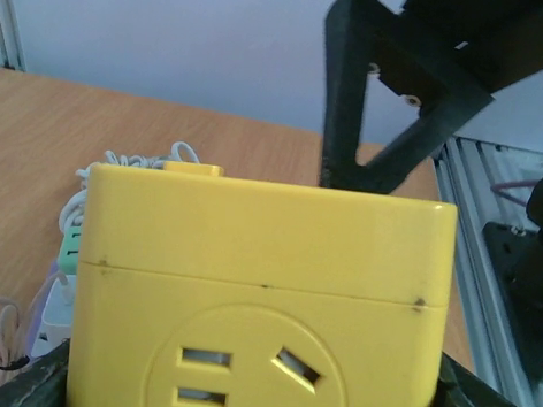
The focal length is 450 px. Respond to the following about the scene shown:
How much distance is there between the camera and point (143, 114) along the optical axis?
63.0 cm

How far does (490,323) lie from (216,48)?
1.651ft

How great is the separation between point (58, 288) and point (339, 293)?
0.275 meters

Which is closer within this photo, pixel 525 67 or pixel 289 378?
pixel 289 378

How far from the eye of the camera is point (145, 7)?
0.647m

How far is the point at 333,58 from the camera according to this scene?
0.506ft

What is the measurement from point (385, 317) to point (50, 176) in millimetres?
504

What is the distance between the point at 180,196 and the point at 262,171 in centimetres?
49.8

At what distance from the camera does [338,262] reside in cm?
6.7

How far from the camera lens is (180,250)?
6.6cm

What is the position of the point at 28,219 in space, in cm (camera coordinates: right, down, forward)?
(-24.5, 1.6, 43.5)

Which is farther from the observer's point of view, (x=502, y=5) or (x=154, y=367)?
(x=502, y=5)

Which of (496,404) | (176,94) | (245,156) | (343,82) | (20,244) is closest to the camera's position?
(496,404)

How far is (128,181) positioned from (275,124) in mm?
607

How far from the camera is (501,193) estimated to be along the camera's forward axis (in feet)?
1.970

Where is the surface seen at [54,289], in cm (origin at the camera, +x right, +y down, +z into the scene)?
(-14.5, 5.7, 29.0)

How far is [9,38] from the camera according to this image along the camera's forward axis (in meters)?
0.703

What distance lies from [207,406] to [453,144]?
0.691 meters

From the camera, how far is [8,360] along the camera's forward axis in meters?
0.231

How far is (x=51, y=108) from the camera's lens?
0.607 meters

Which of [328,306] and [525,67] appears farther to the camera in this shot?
[525,67]

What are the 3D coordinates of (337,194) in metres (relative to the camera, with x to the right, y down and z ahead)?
(0.010, -0.001, 0.067)

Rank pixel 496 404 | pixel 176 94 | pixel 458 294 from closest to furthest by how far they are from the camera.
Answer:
pixel 496 404 → pixel 458 294 → pixel 176 94
